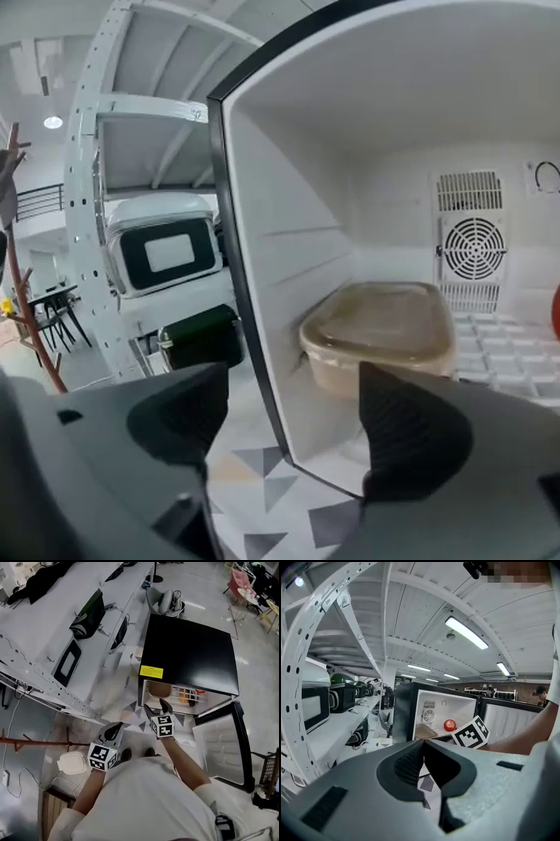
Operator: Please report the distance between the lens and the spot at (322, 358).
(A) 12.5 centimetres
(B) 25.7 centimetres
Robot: A
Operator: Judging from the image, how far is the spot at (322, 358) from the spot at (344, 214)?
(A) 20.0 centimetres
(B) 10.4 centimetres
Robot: A
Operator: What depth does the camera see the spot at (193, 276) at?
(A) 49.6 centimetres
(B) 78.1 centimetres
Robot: A
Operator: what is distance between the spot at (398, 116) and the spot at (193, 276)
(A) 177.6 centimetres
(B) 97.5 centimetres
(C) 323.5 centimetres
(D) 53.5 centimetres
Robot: D
